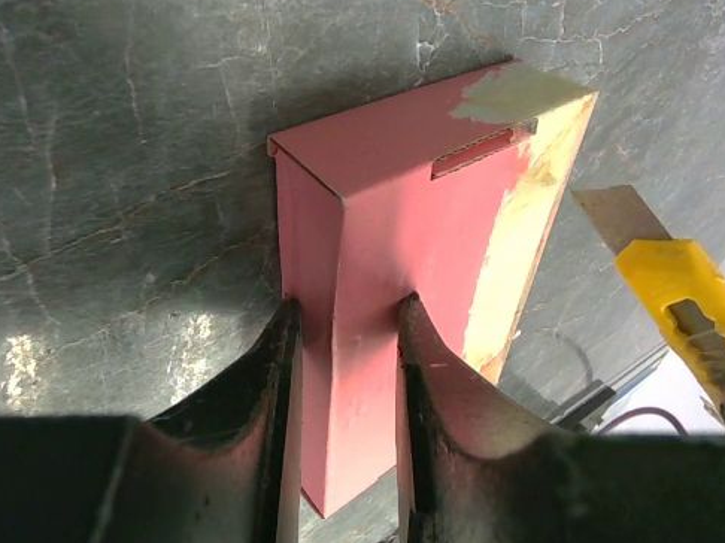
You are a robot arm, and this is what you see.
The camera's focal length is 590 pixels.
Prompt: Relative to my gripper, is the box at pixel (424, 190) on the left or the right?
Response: right

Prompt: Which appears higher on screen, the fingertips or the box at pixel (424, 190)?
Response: the box at pixel (424, 190)

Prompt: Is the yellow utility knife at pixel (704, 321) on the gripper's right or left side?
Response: right

